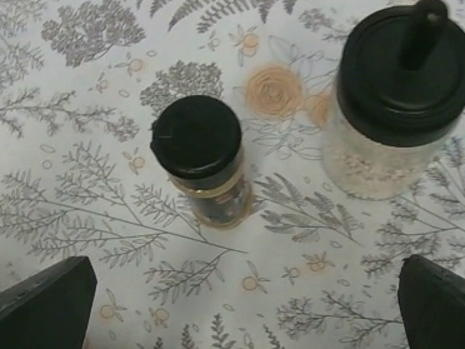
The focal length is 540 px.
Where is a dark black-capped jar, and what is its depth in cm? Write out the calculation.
Position in the image: (195, 144)
Endpoints: (173, 184), (240, 140)
Size in the image = sqrt((240 - 173)^2 + (184 - 140)^2) = 80 px
True size: about 3.6 cm
Distance = focal length * true size / size in the image = 540 * 3.6 / 80 = 24.3 cm
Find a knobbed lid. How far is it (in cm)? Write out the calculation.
Position in the image: (408, 59)
Endpoints: (389, 8), (424, 143)
Size in the image = sqrt((424 - 389)^2 + (143 - 8)^2) = 139 px
True size: about 6.5 cm
Distance = focal length * true size / size in the image = 540 * 6.5 / 139 = 25.3 cm
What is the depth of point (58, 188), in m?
0.35
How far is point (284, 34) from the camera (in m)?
0.38
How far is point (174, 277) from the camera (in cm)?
33.2
